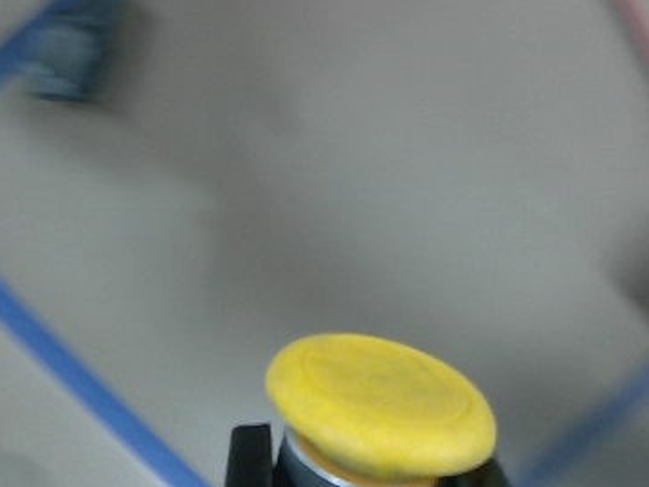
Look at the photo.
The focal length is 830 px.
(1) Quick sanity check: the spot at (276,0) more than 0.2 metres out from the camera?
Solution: Yes.
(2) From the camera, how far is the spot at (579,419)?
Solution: 0.327 metres.
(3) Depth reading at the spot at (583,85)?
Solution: 0.297 metres.
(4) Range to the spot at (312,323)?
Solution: 0.299 metres.
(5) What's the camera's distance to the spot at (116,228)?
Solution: 0.277 metres.
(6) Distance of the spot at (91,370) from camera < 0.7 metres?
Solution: Yes.
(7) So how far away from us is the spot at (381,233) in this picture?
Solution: 0.296 metres.
